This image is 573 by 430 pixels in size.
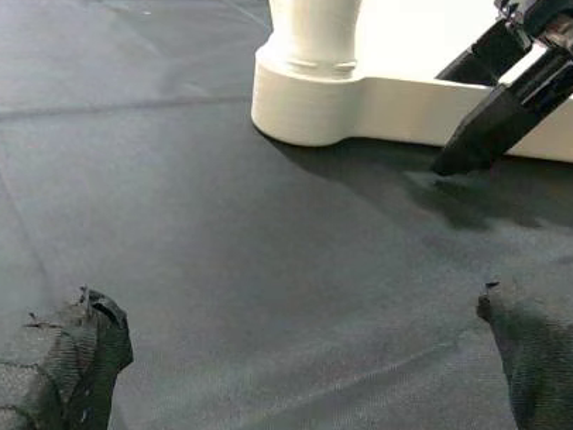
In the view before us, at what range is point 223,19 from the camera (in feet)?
1.517

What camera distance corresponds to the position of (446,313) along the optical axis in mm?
215

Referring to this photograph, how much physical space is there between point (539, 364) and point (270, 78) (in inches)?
8.94

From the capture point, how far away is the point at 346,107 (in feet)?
0.969

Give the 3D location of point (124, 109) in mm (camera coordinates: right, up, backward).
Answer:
(-85, 55, -303)

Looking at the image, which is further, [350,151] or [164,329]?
[350,151]

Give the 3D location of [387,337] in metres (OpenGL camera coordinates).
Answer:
(0.035, -0.043, -0.198)

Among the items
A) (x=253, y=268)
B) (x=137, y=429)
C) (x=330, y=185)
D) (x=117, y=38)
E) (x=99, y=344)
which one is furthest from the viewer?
(x=117, y=38)

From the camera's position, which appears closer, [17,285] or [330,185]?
[17,285]

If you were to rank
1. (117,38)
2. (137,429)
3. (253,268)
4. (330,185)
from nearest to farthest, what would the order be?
(137,429) < (253,268) < (330,185) < (117,38)

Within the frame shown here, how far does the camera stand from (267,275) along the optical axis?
0.214 m

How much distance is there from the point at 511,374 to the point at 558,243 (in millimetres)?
195

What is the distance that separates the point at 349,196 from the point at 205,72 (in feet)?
0.481

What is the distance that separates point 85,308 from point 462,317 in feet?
0.529

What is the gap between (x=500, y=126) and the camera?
27.6 centimetres

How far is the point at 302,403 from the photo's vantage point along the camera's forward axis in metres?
0.169

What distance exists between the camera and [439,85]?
0.966 feet

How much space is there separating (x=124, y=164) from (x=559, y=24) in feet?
0.666

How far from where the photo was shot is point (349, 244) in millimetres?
240

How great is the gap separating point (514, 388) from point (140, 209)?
0.172 m

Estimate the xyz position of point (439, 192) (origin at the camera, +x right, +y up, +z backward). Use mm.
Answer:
(76, 11, -289)

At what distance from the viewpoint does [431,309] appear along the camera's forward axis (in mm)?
216
